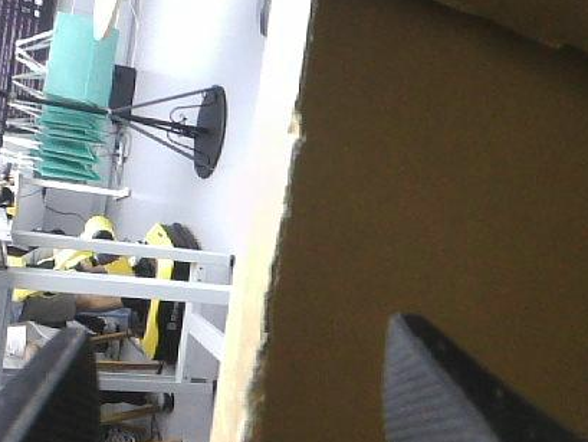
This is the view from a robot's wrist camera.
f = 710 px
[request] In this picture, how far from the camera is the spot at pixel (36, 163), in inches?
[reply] 130.4 inches
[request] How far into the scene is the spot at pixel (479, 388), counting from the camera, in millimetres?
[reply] 95 millimetres
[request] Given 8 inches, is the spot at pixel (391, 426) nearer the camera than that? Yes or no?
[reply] yes
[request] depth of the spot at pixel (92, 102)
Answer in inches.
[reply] 128.6 inches
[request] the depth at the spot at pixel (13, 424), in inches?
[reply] 3.3 inches
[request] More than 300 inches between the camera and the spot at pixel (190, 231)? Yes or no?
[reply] no
